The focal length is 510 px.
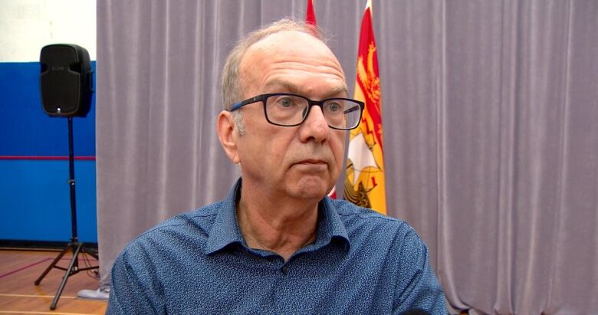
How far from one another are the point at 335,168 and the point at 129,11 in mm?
2982

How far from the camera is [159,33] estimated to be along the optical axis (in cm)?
356

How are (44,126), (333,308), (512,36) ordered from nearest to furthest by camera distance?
(333,308), (512,36), (44,126)

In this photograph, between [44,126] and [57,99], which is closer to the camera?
[57,99]

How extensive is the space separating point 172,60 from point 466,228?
88.3 inches

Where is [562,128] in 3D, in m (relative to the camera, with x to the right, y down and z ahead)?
(1.54, -0.17, 2.98)

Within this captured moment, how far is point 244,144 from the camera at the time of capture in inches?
44.5

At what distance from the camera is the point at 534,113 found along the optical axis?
9.78 feet

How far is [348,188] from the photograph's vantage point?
2.81m

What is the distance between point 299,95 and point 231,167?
246 centimetres

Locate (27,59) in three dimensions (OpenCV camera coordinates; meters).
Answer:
(-2.54, -0.92, 4.76)

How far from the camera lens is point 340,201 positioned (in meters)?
1.33

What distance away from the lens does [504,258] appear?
3049 mm

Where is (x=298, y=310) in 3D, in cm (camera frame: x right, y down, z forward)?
(0, 31, 102)

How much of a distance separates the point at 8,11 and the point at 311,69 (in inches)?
189

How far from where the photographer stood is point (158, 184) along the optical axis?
359 centimetres

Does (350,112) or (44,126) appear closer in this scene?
(350,112)

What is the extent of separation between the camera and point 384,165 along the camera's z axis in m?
3.18

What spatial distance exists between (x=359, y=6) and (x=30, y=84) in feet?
10.6

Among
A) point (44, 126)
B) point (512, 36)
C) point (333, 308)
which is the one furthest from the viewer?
point (44, 126)

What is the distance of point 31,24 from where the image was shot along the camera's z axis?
4793 millimetres

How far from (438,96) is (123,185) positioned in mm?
2237
